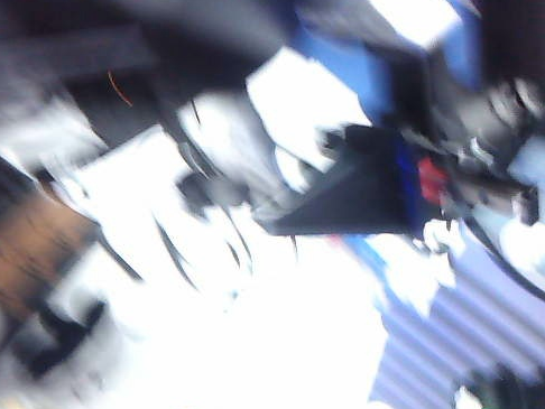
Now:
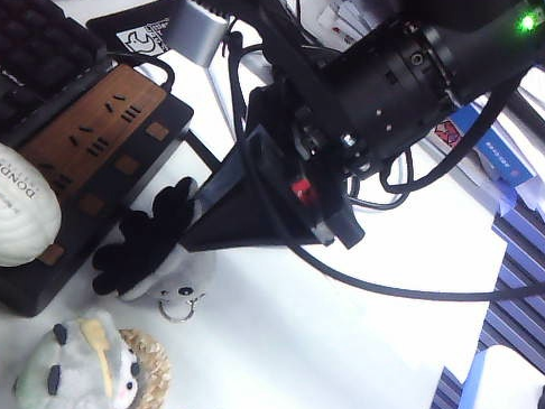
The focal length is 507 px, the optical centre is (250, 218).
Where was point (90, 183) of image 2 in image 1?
[26, 294]
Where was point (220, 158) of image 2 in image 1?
[139, 267]
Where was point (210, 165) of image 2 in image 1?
[130, 273]
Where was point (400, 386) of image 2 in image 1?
out of view
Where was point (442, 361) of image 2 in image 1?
out of view
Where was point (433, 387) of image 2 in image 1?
out of view
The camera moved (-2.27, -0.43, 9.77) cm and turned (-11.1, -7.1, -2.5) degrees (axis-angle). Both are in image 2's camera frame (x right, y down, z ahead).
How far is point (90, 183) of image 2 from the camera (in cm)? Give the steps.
In image 1: (26, 294)
Lens distortion: small
Without the rotation = (26, 294) rotated by (11.1, 7.1, 2.5) degrees = (98, 186)
Disparity in x = 98 − 90 = 8 px, too small to triangulate
Estimated depth ≈ 33.1 cm
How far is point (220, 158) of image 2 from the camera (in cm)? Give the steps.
In image 1: (139, 267)
Lens distortion: small
Without the rotation = (139, 267) rotated by (11.1, 7.1, 2.5) degrees = (204, 165)
Disparity in x = 204 − 220 = -16 px
Pixels from centre = 204 − 250 = -46 px
Depth = (focal length × move right − pixels from centre × move ahead) / disparity = (507 × (-2.27) − (-46) × 9.77) / (-16) = (-1150.89 − (-449.42)) / (-16) = -701.47 / (-16) = 43.8 cm
